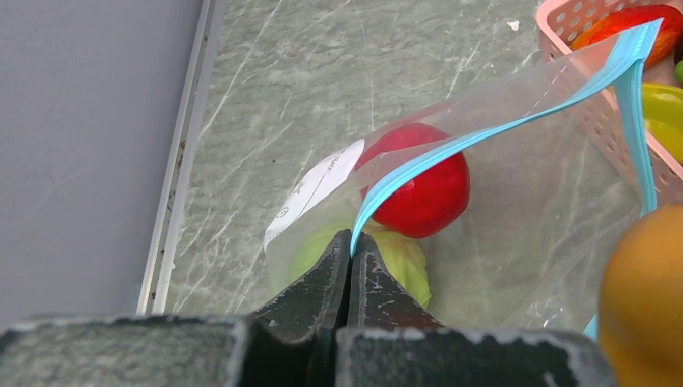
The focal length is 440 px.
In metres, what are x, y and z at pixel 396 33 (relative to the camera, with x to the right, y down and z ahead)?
(0.056, -0.162, 0.440)

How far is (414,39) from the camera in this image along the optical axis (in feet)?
1.414

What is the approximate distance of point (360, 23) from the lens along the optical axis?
18.04 inches

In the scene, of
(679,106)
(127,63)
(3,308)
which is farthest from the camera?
(127,63)

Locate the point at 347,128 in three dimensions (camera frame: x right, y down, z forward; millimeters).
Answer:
(7, -62, 422)

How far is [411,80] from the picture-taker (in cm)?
41.7

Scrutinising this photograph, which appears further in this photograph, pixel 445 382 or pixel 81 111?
pixel 81 111

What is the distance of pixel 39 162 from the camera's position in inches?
15.09

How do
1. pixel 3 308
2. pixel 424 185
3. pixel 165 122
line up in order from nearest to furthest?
pixel 424 185, pixel 3 308, pixel 165 122

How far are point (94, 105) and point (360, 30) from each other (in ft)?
0.887

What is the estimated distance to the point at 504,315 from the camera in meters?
0.326

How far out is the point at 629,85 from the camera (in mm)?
136

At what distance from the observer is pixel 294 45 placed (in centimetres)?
47.5

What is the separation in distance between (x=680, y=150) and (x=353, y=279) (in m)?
0.303

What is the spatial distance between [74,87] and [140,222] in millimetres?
145

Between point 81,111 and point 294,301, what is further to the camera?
point 81,111

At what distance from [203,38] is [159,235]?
24.7 centimetres

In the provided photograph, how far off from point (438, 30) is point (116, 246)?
1.257ft

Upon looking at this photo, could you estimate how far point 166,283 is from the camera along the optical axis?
431 mm

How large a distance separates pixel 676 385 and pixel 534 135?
32.1 cm

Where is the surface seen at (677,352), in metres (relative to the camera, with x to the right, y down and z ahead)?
(0.058, 0.028, 0.071)

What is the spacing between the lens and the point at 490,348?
0.032 metres

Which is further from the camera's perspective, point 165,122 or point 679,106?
point 165,122
